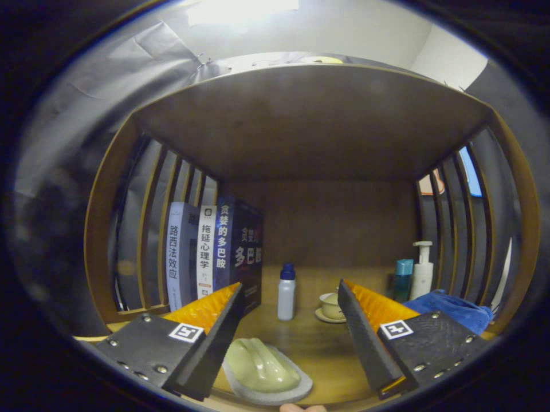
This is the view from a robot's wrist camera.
[INFO] pixel (354, 152) z distance from camera: 33.7 cm
[INFO] distance camera to pixel (268, 251): 44.8 cm
[INFO] pixel (277, 236) distance from lens: 45.5 cm
[INFO] pixel (227, 256) range from camera: 29.5 cm
